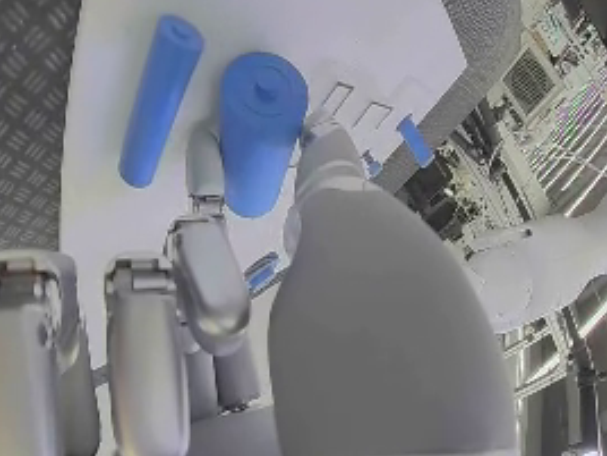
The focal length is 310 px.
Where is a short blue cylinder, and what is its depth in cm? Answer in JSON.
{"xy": [177, 46], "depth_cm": 7.5}
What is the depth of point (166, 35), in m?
0.074
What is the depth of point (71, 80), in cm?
7.7
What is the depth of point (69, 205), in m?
0.114
